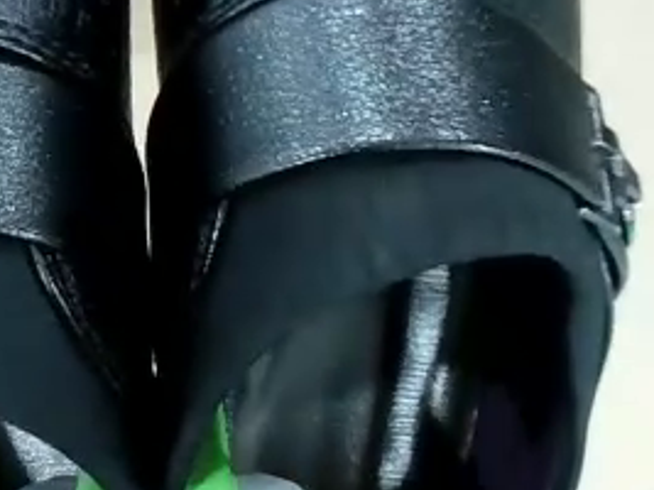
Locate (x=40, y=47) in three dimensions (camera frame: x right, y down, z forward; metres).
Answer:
(-0.037, -0.026, 0.109)

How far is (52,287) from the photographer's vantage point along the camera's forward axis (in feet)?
0.33

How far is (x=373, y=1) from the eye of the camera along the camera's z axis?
0.11 meters

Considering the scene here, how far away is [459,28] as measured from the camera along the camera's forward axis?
0.373 feet

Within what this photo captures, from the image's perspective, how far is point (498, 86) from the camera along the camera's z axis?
113 millimetres

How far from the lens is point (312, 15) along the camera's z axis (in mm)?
113

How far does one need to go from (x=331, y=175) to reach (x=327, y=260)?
0.01 meters

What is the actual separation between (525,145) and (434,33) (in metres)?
0.02

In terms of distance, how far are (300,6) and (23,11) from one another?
1.44 inches

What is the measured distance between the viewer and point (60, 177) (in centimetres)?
10.7

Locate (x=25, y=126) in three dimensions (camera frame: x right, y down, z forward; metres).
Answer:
(-0.037, -0.015, 0.104)

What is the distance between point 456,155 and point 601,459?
38.7cm

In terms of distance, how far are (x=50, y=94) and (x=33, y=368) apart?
3.5 cm

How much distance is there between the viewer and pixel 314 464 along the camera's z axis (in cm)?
14.7

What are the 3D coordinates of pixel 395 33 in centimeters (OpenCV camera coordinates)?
(0.9, -2.7, 11.2)

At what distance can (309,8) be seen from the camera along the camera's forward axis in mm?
114

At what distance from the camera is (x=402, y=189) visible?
0.11m
